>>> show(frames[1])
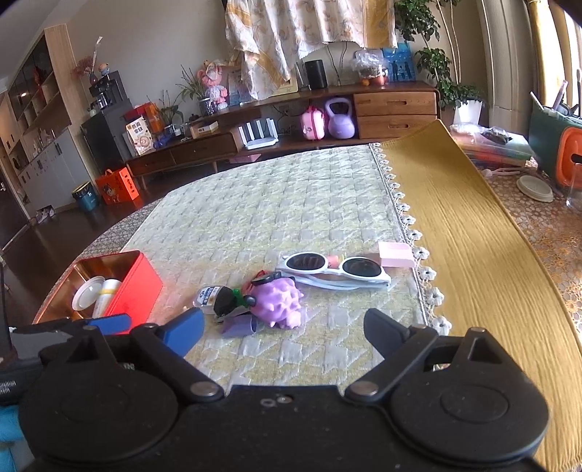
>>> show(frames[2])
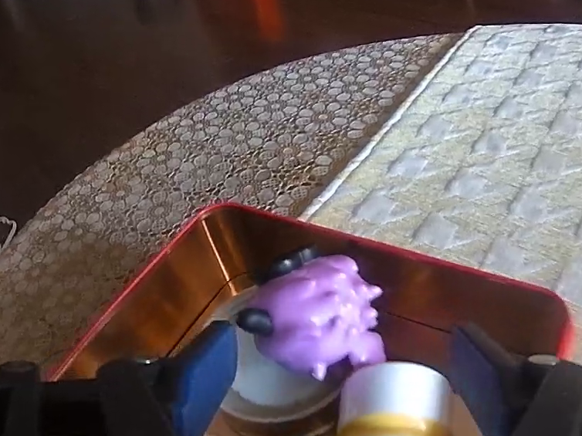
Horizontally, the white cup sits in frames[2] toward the right.
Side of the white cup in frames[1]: left.
